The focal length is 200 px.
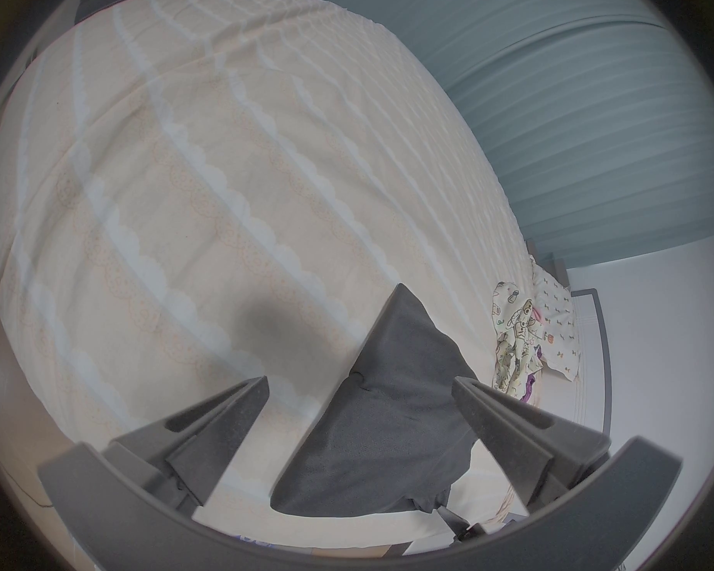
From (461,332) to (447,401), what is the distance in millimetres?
117

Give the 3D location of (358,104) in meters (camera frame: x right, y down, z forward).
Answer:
(0.002, -0.272, 0.237)

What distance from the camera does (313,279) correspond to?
0.521ft

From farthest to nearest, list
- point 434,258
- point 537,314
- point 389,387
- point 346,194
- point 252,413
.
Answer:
point 537,314 > point 434,258 > point 346,194 > point 389,387 > point 252,413

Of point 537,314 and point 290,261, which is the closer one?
point 290,261

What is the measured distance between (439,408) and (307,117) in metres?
0.370

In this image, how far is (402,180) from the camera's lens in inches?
10.23

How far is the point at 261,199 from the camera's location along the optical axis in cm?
14.0

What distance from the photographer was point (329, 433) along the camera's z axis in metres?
0.129

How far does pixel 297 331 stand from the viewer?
0.144 meters

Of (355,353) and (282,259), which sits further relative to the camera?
(355,353)

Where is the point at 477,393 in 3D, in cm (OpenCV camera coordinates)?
(5.0, 4.5, 6.9)

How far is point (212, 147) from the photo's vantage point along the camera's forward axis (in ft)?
0.384

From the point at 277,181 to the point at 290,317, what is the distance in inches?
4.40

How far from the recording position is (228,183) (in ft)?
0.409

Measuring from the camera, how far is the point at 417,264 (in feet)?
0.808

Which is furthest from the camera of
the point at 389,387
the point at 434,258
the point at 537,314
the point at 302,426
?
the point at 537,314

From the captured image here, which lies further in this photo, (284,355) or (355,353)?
(355,353)

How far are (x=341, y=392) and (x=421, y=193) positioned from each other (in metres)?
0.289

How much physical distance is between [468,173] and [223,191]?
24.45 inches

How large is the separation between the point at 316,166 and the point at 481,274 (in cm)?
39.1

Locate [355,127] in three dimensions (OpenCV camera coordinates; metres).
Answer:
(-0.002, -0.207, 0.221)

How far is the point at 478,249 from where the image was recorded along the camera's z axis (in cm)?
40.6
